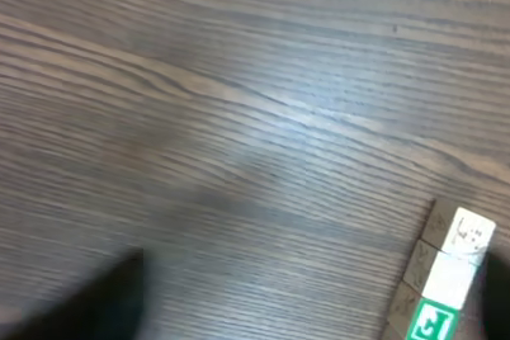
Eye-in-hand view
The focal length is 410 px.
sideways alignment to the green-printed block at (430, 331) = Right 0.078 m
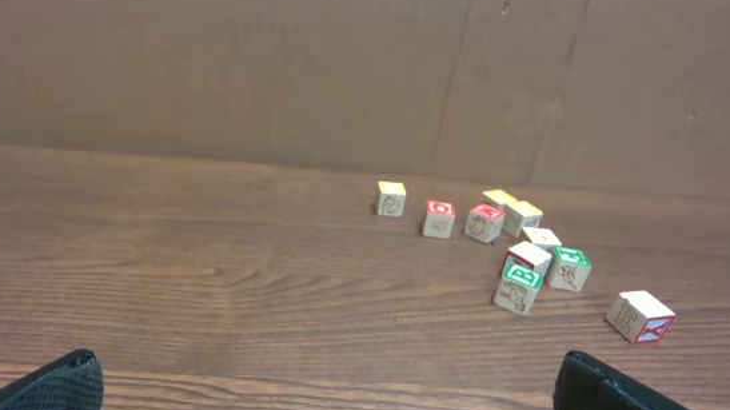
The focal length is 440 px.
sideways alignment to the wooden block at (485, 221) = Right 0.176 m
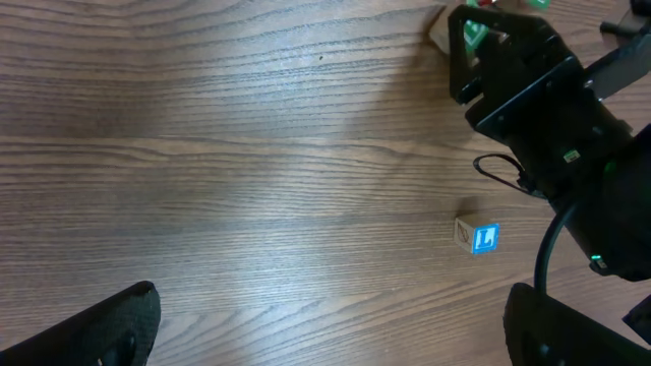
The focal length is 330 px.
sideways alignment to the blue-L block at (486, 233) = Right 0.162 m
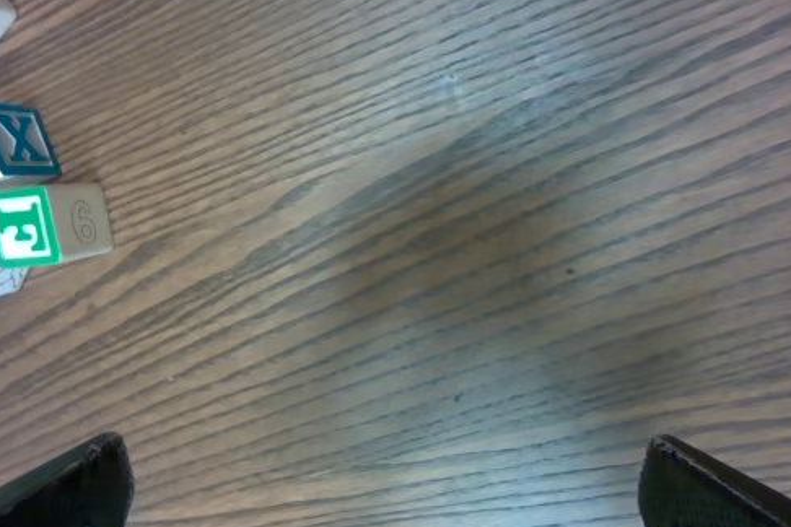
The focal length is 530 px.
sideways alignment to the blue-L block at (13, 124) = Left 0.147 m
